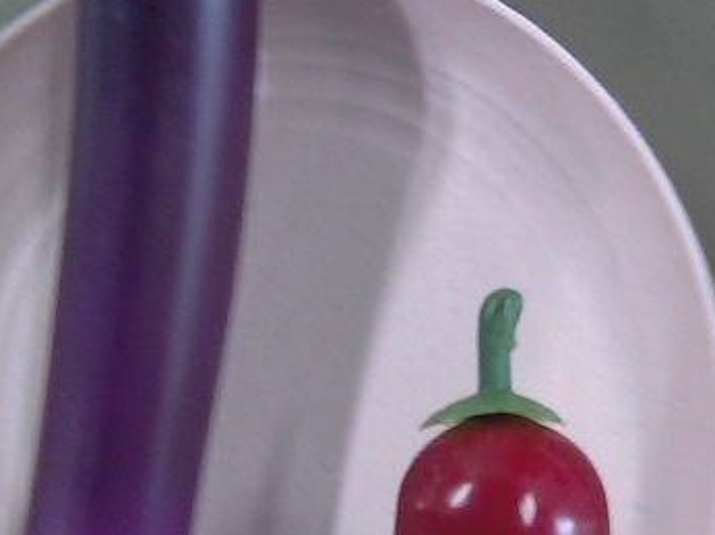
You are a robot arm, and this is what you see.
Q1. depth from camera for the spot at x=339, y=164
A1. Approx. 257 millimetres.

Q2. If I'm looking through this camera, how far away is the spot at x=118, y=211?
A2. Approx. 232 millimetres.

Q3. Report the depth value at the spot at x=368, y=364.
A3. Approx. 245 millimetres.

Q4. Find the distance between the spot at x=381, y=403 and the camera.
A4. Approx. 243 millimetres.

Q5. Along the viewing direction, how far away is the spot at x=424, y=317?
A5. Approx. 243 millimetres.

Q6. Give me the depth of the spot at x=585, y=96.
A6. Approx. 229 millimetres.

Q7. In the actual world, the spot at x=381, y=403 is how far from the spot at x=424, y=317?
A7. Approx. 25 millimetres.

